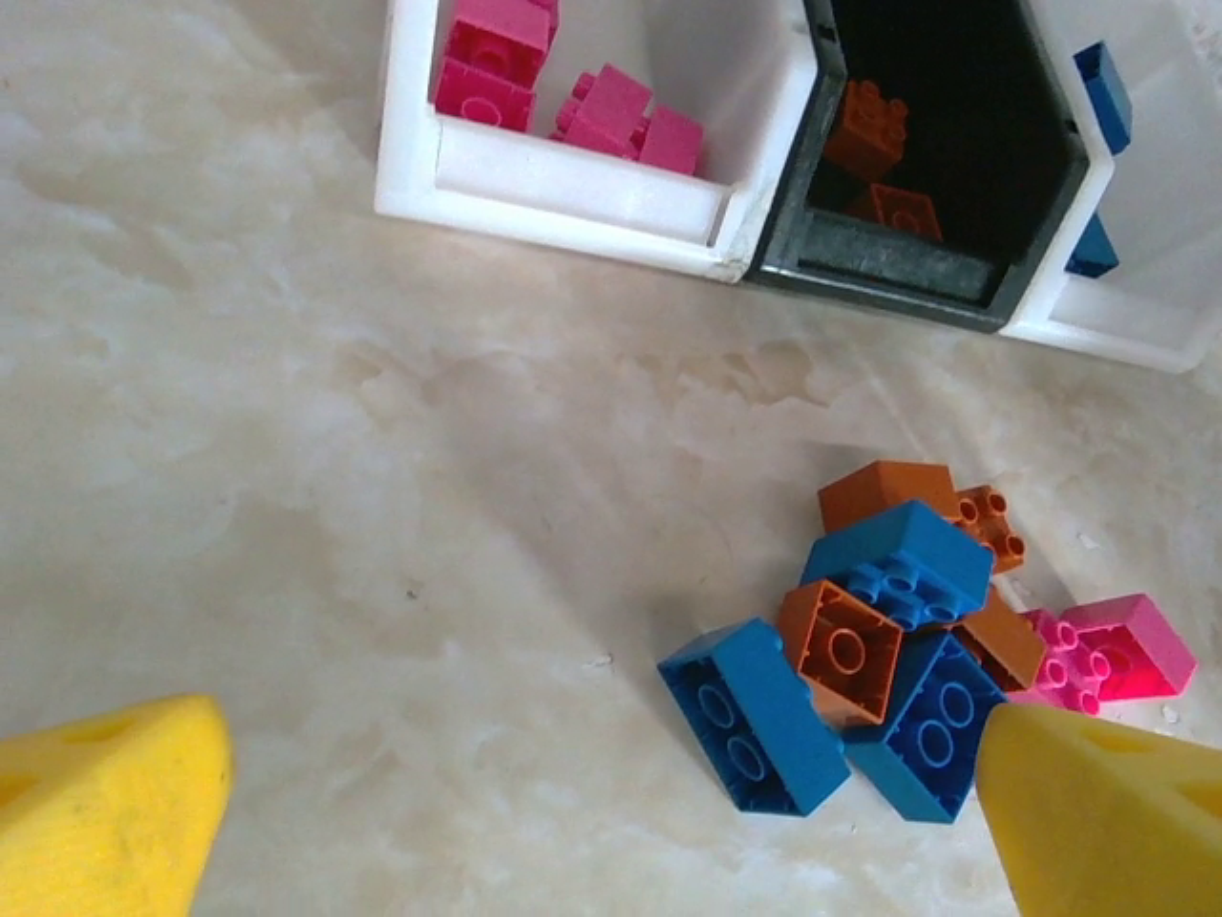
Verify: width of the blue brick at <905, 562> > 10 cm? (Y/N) N
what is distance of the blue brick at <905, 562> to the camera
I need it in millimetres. 213 mm or so.
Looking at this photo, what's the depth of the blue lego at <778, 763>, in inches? About 7.4 in from the camera.
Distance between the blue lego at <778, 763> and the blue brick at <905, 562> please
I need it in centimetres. approx 6.8 cm
